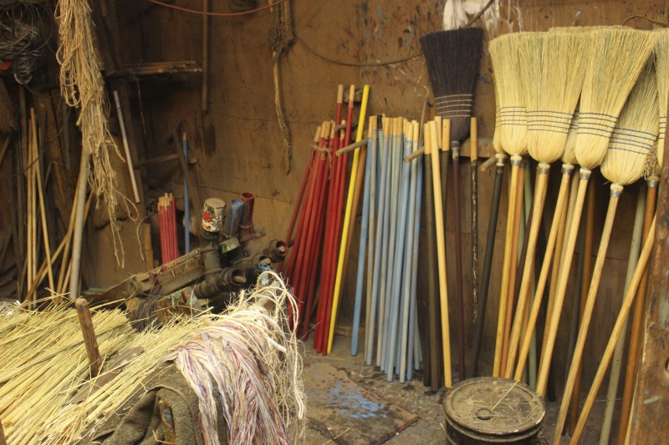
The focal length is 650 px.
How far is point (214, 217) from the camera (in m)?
4.043
